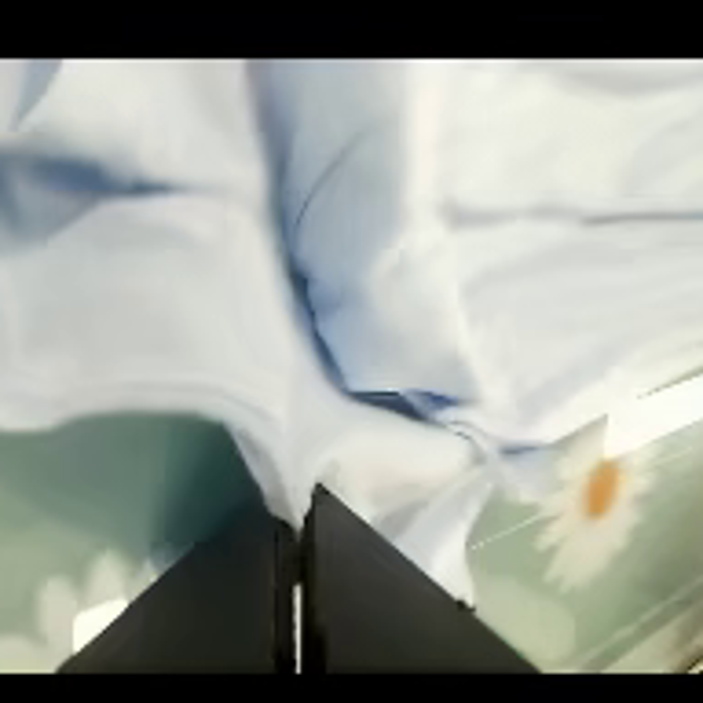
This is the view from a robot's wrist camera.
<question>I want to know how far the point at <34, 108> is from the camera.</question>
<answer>227 millimeters</answer>
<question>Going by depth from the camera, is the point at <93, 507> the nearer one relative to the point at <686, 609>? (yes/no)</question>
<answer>yes</answer>
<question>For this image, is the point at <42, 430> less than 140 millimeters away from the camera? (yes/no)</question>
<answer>no</answer>
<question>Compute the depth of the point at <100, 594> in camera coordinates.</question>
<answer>284 millimeters</answer>
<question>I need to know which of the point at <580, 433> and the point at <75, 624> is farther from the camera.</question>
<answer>the point at <580, 433></answer>
